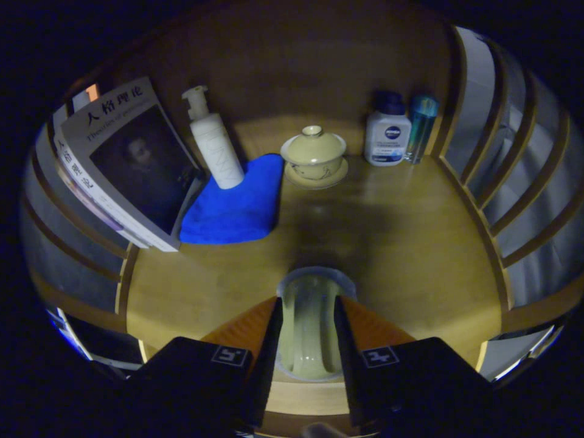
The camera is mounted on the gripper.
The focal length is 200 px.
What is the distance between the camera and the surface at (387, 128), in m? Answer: 0.214 metres
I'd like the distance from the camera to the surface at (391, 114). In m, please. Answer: 0.195 metres
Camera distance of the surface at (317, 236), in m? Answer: 0.217 metres
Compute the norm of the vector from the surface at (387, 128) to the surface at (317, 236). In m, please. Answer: 0.191 metres
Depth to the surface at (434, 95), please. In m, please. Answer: 0.171 metres
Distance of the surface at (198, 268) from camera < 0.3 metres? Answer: yes
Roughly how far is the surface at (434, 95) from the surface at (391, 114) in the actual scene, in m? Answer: 0.104 metres
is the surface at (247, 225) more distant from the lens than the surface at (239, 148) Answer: no
